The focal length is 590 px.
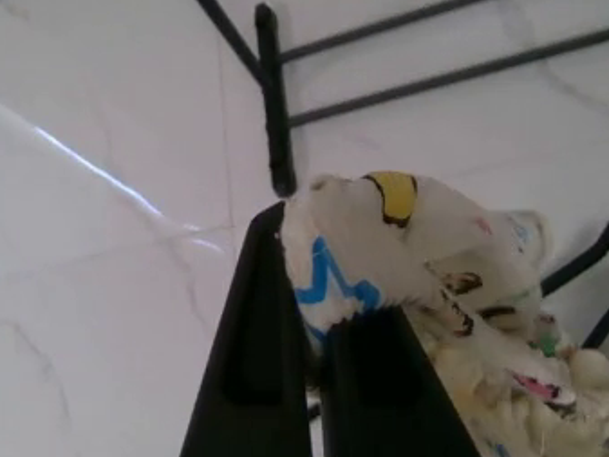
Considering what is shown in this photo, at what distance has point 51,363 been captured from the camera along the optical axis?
1.080 meters

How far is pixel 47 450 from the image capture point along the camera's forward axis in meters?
1.021

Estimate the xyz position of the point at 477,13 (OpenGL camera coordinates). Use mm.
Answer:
(299, 373, -1052)

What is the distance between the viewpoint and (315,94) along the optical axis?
3.602 ft

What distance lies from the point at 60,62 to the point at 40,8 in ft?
0.632

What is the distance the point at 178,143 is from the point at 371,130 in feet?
1.266

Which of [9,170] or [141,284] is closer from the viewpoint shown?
[141,284]

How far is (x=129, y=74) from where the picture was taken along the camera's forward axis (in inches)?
49.27

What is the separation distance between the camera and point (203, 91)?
1.179m

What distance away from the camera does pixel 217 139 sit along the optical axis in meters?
1.132

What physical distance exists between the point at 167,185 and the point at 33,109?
44.3 centimetres

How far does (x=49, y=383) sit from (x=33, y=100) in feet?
2.174

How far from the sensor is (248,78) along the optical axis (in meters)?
1.155

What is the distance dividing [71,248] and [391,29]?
75.1 centimetres

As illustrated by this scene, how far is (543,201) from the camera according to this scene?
0.922m

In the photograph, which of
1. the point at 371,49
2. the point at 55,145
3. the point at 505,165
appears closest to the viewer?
the point at 505,165

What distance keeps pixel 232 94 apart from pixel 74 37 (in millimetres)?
473

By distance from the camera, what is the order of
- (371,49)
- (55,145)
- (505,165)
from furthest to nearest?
(55,145)
(371,49)
(505,165)

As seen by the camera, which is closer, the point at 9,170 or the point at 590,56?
the point at 590,56

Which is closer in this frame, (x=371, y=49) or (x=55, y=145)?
(x=371, y=49)

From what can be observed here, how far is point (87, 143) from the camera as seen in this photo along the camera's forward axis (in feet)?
4.020

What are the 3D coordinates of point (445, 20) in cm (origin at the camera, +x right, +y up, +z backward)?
(24.7, 36.7, -106.6)

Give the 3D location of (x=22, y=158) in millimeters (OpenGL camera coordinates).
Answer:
(-639, 160, -1272)
